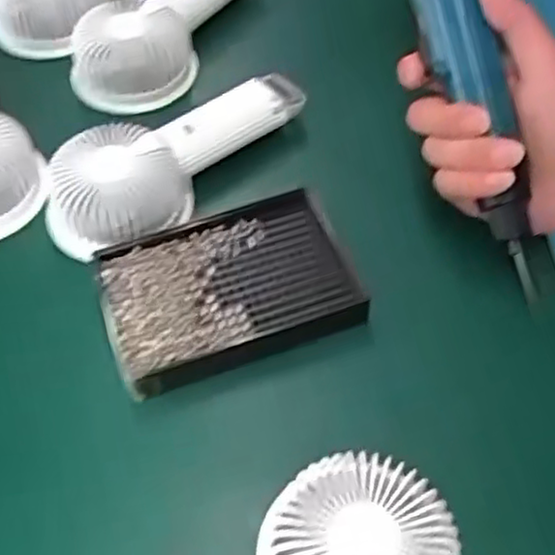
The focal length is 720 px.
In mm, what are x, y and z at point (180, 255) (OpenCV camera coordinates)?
(-57, -13, 419)

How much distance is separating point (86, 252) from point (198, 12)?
0.715 feet

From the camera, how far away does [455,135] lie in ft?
1.329

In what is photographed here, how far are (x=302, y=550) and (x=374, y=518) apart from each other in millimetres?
33

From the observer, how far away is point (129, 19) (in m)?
0.503

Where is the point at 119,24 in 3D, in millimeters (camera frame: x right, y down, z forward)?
(-111, -176, 500)

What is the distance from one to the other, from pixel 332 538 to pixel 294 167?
26.0cm

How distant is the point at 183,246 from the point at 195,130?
0.079m

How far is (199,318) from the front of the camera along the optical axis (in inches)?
15.55

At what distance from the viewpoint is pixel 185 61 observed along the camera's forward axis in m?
0.544

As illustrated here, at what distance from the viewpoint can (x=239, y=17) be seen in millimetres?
579

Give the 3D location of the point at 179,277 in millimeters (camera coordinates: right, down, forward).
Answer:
(-57, 0, 410)

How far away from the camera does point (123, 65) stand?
0.503 metres

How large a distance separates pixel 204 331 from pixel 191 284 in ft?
0.108

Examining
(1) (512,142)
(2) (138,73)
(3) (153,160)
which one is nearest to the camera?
(1) (512,142)

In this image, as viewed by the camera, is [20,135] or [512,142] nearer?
[512,142]

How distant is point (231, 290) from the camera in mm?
408

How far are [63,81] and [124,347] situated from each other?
10.07 inches

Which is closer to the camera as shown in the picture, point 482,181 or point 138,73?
point 482,181

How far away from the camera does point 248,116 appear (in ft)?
1.521

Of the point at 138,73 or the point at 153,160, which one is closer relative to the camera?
the point at 153,160

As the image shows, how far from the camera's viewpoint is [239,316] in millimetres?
397

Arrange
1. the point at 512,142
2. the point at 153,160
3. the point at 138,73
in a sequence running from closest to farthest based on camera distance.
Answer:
1. the point at 512,142
2. the point at 153,160
3. the point at 138,73
